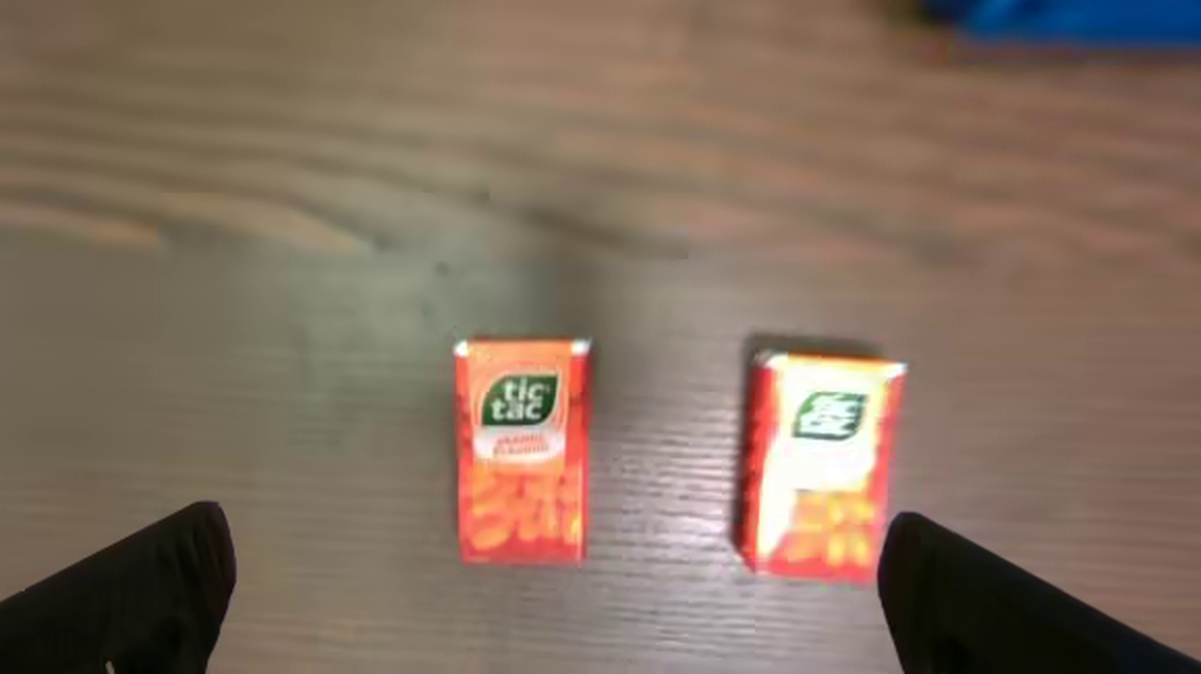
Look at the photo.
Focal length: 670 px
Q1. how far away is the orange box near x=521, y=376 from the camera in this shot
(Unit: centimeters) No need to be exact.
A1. I'd say 19 cm.

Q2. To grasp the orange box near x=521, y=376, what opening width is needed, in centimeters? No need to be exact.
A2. About 4 cm, judging by the image.

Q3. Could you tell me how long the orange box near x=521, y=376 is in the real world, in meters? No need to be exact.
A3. My estimate is 0.06 m.

